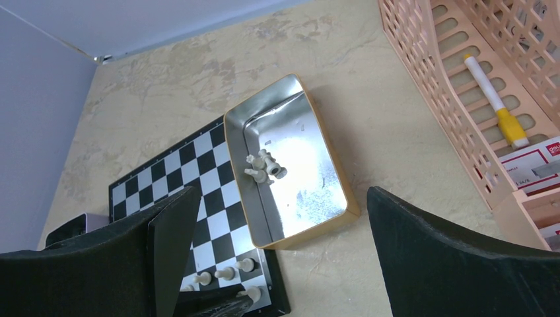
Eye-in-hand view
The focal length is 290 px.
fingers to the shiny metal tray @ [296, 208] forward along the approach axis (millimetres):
94
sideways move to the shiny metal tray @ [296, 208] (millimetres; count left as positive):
-16
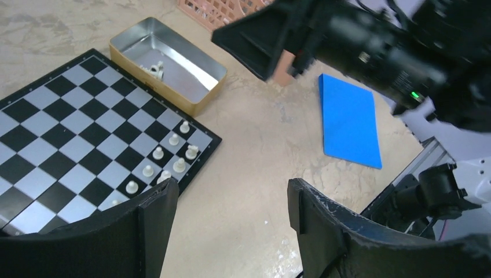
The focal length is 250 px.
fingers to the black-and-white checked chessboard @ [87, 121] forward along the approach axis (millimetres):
194
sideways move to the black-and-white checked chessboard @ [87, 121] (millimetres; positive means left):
238
